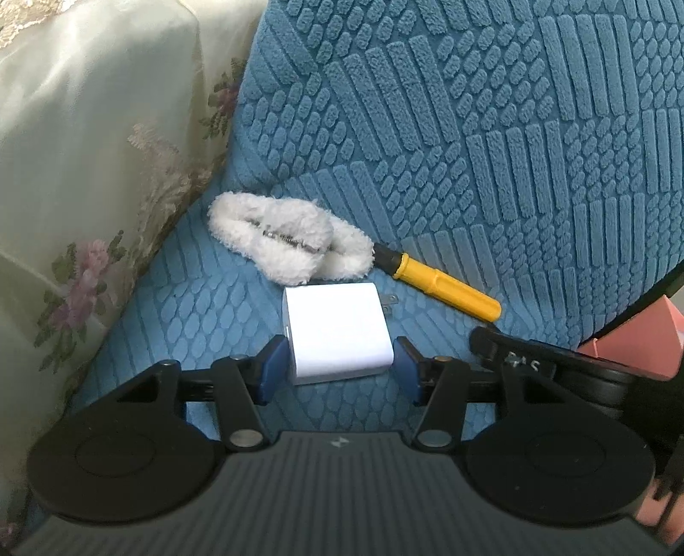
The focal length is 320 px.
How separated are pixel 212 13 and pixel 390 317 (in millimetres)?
216

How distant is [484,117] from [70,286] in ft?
0.709

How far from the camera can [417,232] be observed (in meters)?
0.209

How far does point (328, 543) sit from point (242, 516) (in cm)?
1.5

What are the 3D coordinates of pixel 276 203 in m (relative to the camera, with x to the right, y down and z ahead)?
(-0.036, -0.038, 0.172)

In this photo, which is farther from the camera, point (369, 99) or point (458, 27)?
point (369, 99)

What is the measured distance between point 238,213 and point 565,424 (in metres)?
0.185

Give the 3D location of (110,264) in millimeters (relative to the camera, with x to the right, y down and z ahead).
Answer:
(-111, -4, 125)

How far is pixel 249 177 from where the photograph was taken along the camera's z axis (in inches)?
7.75

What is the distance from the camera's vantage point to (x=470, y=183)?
0.177m

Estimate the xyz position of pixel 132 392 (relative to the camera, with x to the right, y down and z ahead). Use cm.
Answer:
(-6.0, 3.5, 7.3)

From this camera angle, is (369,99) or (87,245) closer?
(87,245)

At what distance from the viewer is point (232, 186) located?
0.662 feet

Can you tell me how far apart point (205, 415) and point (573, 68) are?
0.837ft

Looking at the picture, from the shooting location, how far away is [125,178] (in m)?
0.118

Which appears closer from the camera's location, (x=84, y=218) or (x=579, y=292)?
(x=84, y=218)

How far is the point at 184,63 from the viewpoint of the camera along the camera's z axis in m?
0.123

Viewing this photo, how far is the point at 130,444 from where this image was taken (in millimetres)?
50

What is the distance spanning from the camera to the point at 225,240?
0.186m

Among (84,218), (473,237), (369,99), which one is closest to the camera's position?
(84,218)

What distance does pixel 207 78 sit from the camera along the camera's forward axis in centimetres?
14.5

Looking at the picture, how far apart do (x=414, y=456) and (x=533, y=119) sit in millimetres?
172

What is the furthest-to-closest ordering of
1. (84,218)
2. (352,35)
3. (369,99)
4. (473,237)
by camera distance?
(473,237) → (369,99) → (352,35) → (84,218)
